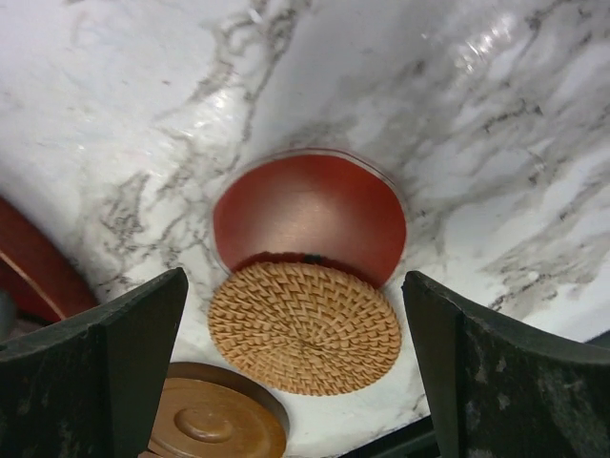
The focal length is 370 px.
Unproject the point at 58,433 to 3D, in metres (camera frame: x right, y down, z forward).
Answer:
(-0.051, 0.041, 0.075)

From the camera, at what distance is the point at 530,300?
172 mm

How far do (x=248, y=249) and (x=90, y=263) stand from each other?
3.44 inches

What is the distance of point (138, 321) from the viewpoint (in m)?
0.109

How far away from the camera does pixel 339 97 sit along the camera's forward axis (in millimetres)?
134

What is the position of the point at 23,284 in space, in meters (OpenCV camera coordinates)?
(-0.152, 0.028, 0.197)

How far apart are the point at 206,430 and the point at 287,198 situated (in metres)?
0.188

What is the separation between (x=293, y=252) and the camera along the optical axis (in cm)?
17.2

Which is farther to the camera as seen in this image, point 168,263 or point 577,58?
point 168,263

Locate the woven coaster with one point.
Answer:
[305,329]

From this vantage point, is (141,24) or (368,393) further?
(368,393)

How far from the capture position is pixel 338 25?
0.401 ft

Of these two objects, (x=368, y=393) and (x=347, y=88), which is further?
(x=368, y=393)

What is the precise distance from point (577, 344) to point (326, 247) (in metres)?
0.104

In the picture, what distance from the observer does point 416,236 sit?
0.528ft

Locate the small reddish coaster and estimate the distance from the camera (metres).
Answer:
(310, 215), 0.161 metres

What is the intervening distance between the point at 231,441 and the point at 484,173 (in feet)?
0.761

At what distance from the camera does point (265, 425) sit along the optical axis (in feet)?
0.760

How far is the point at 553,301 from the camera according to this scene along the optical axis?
0.559 ft
